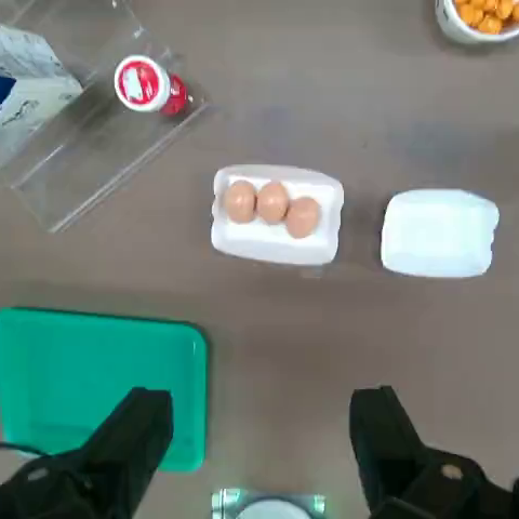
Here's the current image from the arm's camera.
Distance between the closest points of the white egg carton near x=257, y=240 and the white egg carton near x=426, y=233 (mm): 56
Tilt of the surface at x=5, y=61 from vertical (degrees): 7
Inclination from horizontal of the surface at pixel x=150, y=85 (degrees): 12
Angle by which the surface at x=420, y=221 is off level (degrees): 3
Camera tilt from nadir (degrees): 17
